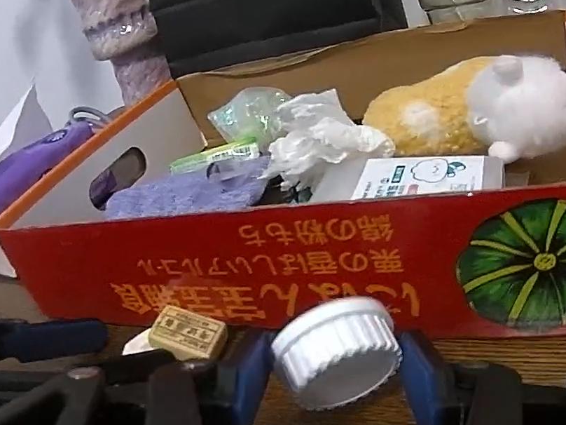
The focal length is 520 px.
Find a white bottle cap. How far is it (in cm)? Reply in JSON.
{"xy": [338, 353], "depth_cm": 12.8}
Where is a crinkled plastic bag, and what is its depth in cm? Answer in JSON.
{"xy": [323, 137], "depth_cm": 24.8}
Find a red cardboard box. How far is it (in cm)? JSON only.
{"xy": [552, 254], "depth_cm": 16.6}
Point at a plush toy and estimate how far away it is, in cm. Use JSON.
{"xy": [513, 109], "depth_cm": 22.6}
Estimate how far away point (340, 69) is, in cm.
38.1
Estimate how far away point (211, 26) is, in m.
0.531
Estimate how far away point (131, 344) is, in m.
0.228
